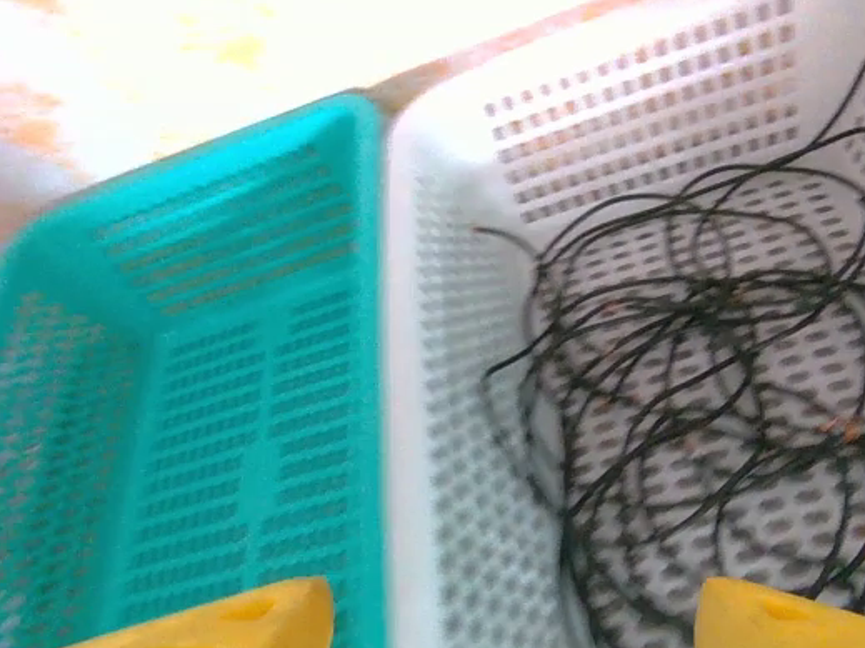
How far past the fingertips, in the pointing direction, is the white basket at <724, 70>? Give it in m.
0.308m.
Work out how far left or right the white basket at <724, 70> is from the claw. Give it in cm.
Right by 11.1cm.
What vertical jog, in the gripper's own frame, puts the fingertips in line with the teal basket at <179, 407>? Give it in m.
Down by 0.142m.
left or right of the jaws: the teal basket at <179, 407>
Left.
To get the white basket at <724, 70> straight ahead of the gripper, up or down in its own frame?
Up.
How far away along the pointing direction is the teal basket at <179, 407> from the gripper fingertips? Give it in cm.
30.8cm.
